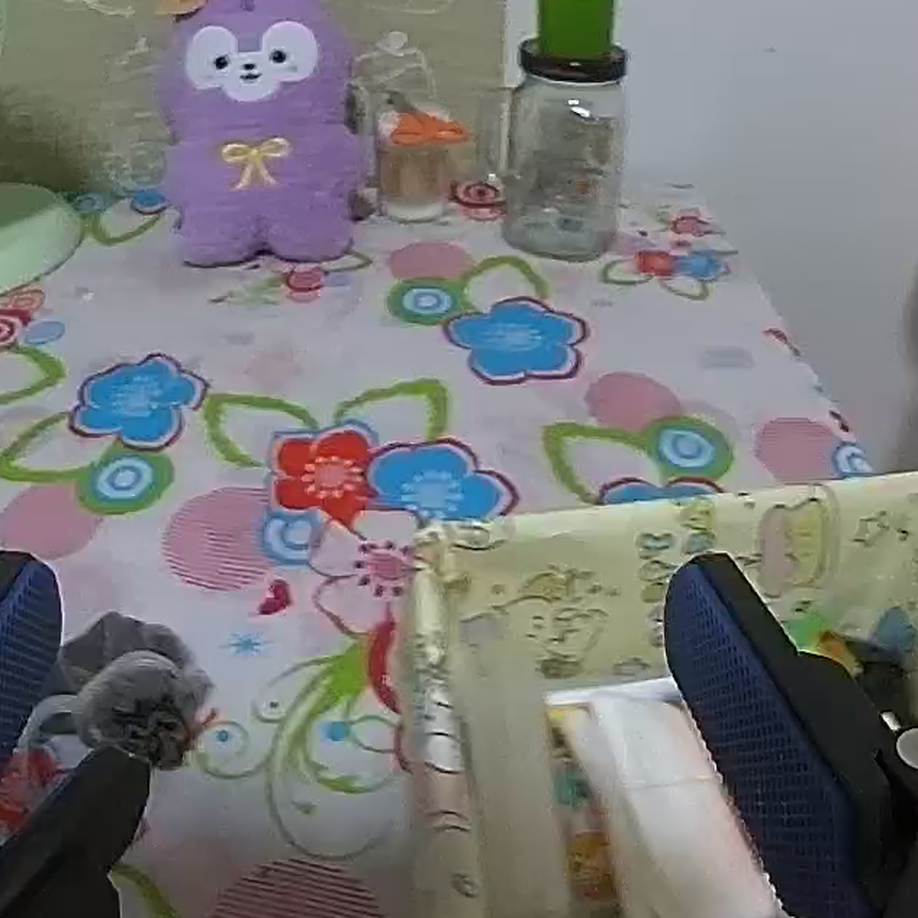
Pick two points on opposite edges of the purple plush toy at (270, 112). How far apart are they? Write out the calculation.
Real size ≈ 12.5 cm
Endpoints: (166, 116), (349, 110)
Size in the image = √((349 - 166)² + (116 - 110)²) = 183 px
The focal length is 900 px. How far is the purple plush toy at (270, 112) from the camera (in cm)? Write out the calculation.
Distance from the camera = focal length · real size / size in the image = 900 · 12.5 / 183 = 61.5 cm
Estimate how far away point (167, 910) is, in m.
0.242
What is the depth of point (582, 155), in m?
0.556
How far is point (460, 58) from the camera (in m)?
0.671
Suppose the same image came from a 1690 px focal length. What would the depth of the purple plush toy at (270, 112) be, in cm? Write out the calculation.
Distance from the camera = focal length · real size / size in the image = 1690 · 12.5 / 183 = 115.4 cm
